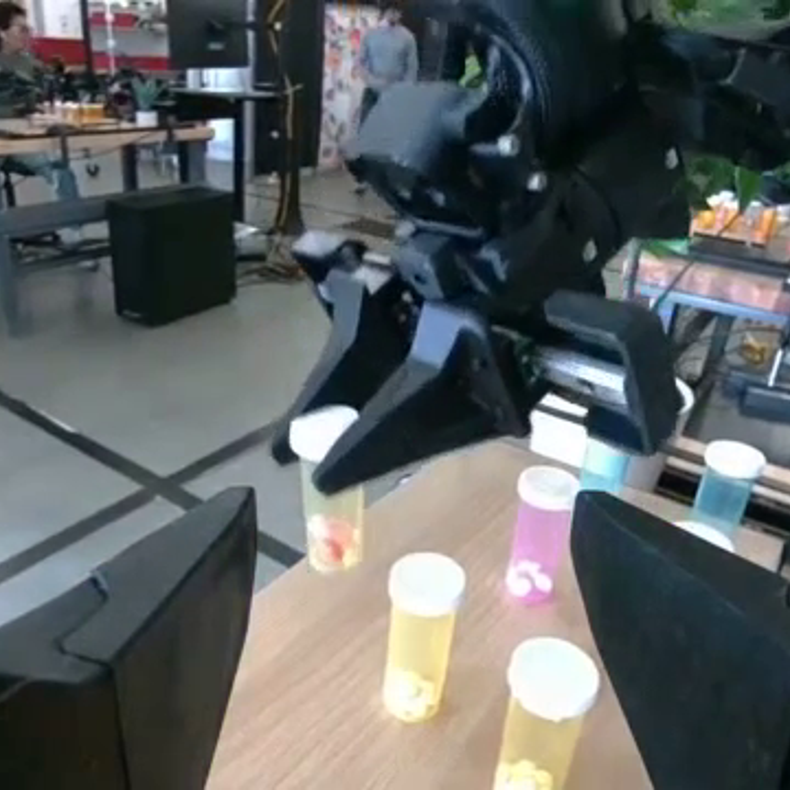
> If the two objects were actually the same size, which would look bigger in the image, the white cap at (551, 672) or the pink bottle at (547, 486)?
The white cap
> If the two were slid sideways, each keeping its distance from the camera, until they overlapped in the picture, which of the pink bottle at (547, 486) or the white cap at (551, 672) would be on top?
The white cap
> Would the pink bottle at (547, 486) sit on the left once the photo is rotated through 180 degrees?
Yes
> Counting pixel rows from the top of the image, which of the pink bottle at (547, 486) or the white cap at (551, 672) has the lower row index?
The pink bottle
